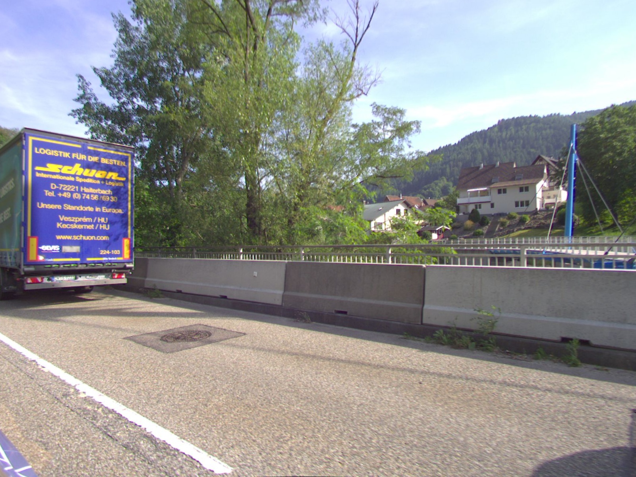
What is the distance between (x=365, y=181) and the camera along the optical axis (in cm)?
1452

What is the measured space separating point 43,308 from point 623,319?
11.2 meters

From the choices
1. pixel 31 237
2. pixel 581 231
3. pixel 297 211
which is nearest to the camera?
pixel 31 237

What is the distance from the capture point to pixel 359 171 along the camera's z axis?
14210 mm

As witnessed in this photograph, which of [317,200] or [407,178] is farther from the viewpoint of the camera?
[407,178]

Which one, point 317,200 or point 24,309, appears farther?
point 317,200

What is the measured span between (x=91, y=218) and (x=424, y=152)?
11.5 metres

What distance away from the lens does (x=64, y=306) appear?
30.9 ft

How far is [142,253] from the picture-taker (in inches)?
388

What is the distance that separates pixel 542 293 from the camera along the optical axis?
17.3ft

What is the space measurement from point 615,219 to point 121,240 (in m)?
72.1

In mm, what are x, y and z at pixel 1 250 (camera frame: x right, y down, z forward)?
(-8249, 303, 10074)

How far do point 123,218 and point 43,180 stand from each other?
5.73ft

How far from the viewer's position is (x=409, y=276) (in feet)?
21.1

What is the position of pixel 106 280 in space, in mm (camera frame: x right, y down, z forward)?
(-6114, 1176, 11268)

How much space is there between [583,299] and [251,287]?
607 cm

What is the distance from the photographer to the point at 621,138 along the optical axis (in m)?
56.5

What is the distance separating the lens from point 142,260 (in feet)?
32.0

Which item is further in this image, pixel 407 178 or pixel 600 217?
pixel 600 217

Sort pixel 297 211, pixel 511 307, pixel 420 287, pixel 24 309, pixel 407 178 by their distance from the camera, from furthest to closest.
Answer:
1. pixel 407 178
2. pixel 297 211
3. pixel 24 309
4. pixel 420 287
5. pixel 511 307

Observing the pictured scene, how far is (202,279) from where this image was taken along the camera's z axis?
10009 millimetres

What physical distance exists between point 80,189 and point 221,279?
12.0 ft

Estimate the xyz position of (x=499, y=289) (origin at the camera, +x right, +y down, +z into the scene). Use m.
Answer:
(2.51, 0.69, 5.58)
